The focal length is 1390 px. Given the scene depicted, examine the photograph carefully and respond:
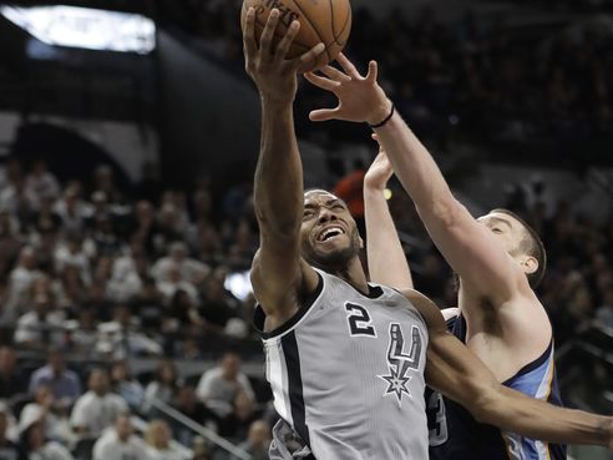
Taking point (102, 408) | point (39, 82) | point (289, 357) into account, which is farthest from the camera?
point (39, 82)

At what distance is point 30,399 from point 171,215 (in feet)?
17.1

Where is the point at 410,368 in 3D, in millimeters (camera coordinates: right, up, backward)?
(337, -449, -4512)

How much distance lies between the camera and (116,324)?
44.3 feet

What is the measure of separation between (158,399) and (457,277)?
747 cm

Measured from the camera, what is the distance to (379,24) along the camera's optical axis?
24.6 m

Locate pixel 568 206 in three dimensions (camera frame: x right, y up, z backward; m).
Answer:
(4.23, 0.38, -22.39)

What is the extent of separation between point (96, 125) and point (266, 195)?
1788 centimetres

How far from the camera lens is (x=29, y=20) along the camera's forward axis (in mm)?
21677

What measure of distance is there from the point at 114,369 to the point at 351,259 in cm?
780

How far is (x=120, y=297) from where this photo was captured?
14226 mm

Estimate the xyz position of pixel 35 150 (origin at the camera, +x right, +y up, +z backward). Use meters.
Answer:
(-3.96, 1.16, -20.38)

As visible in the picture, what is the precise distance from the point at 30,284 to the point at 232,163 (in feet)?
29.0

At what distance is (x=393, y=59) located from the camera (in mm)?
23344

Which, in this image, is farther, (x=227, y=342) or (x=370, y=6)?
(x=370, y=6)

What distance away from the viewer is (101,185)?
17218 millimetres

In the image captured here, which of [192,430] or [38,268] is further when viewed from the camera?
[38,268]

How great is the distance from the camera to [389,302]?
15.3ft

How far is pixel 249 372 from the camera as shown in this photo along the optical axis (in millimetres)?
13797

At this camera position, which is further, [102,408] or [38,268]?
[38,268]

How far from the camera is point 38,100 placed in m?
21.0

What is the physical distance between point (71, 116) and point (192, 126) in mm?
2175

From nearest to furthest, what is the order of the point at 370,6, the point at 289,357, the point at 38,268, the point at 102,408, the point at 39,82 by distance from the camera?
1. the point at 289,357
2. the point at 102,408
3. the point at 38,268
4. the point at 39,82
5. the point at 370,6
